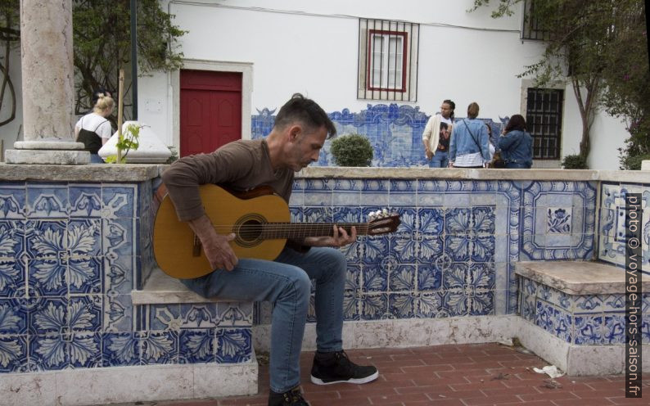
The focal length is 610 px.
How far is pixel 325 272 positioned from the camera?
145 inches

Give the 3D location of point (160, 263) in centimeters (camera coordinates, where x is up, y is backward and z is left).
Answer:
(-31, -312, 85)

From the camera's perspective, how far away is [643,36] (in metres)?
11.3

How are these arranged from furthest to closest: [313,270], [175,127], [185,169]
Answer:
[175,127], [313,270], [185,169]

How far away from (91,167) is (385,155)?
9.52 m

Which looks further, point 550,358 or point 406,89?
point 406,89

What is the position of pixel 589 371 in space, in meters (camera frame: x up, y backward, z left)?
(-1.07, -3.86, -1.68)

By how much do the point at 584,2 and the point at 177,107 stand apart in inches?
351

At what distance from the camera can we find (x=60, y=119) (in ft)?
11.5

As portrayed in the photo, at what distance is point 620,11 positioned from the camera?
12172mm

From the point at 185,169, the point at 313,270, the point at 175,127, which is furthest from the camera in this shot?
the point at 175,127

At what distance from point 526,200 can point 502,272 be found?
55 cm

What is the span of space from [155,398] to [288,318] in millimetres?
922

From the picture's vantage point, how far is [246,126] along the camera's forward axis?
1190cm

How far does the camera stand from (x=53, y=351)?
10.8 feet

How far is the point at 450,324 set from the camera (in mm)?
4367

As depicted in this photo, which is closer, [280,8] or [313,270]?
[313,270]

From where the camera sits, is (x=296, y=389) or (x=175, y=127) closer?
(x=296, y=389)

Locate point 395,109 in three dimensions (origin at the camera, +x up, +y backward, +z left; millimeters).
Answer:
(1914, -12414, -1446)

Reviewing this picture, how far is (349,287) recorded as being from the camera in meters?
4.22

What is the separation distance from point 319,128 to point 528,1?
1166 centimetres

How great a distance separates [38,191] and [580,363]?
11.1 ft

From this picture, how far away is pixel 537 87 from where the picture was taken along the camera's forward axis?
13.3 m
